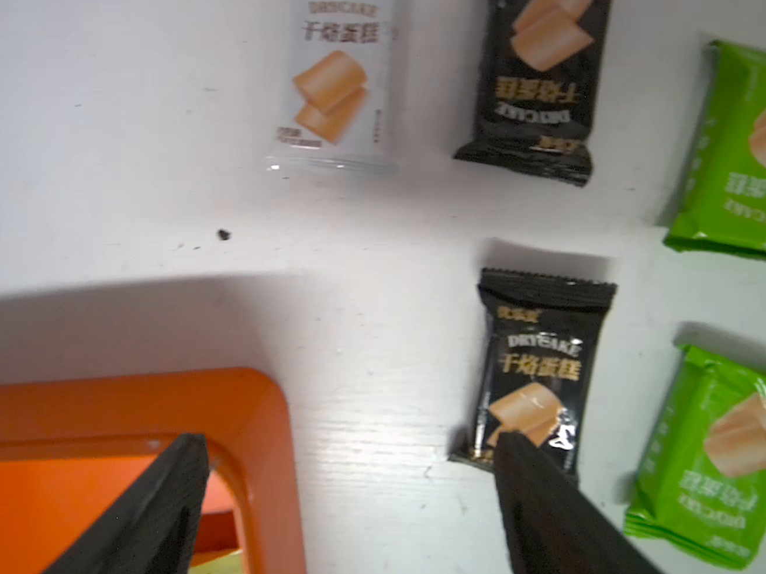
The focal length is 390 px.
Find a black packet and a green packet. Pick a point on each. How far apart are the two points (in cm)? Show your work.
Black packet: pixel (534, 109), depth ≈ 15.1 cm
Green packet: pixel (737, 418), depth ≈ 15.4 cm
Offset in the image plane ≈ 13.8 cm
Depth offset = 15.4 − 15.1 = 0.3 cm
Total distance = √(offset in the image plane² + depth offset²) = √(13.8² + 0.3²) = 13.8 cm
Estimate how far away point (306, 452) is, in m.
0.181
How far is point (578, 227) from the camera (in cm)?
16.7
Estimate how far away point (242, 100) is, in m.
0.172
